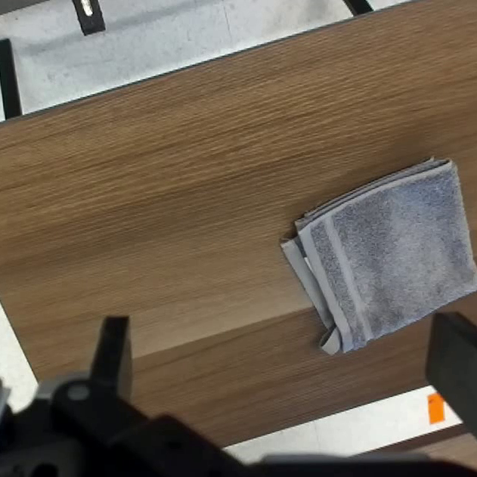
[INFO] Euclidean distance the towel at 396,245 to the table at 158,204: 27.0 cm
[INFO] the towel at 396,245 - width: 19.0 cm
